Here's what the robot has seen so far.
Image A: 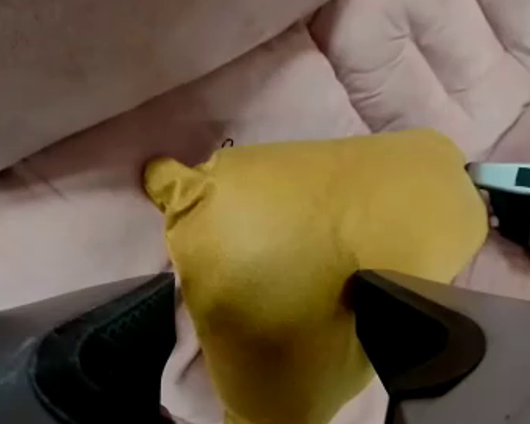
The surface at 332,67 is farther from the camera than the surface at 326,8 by 5 cm.
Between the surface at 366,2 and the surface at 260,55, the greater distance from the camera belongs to the surface at 366,2.
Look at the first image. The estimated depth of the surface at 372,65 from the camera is 25 cm.
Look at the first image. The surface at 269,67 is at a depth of 18 cm.
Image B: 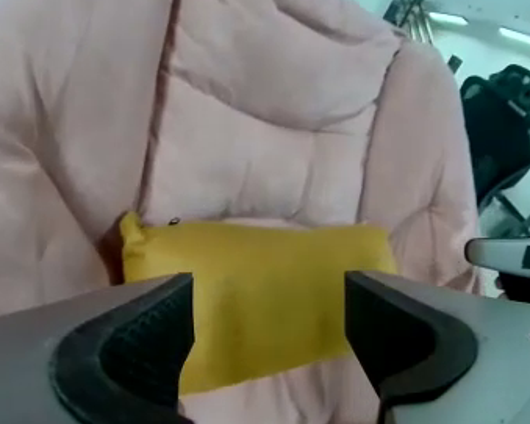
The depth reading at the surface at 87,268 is 17 cm.
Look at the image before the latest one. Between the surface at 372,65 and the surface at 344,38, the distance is 5 cm.
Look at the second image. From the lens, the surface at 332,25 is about 24 cm away.
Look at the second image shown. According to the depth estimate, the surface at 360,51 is 27 cm from the camera.
